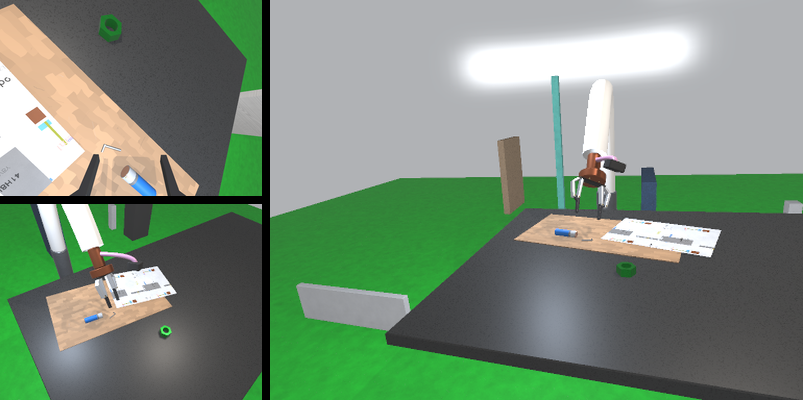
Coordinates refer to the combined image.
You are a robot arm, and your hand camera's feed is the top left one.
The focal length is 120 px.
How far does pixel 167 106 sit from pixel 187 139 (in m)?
0.09

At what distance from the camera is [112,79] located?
22.9 cm

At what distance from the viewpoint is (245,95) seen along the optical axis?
3.068 feet

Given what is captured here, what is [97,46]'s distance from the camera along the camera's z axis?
0.23 metres

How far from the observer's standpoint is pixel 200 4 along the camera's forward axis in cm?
38.2

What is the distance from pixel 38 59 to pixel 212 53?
0.44 m

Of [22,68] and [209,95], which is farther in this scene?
[209,95]

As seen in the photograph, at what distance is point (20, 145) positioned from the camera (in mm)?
161

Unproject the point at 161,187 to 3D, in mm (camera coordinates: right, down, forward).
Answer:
(59, 174, 237)

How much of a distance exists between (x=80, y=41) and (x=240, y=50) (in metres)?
2.56

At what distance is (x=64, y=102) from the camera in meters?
0.19

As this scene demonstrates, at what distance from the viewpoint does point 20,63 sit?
17.3cm

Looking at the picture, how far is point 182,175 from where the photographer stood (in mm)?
262

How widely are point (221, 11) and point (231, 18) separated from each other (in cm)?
24.0

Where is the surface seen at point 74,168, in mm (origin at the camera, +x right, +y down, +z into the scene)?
(-84, 106, 183)

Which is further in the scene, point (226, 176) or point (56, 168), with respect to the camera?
point (226, 176)

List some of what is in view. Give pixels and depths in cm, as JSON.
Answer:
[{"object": "nut", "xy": [112, 24], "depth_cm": 23.4}, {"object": "hex key", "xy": [109, 147], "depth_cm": 20.4}, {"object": "battery", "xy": [137, 182], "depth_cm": 19.8}]
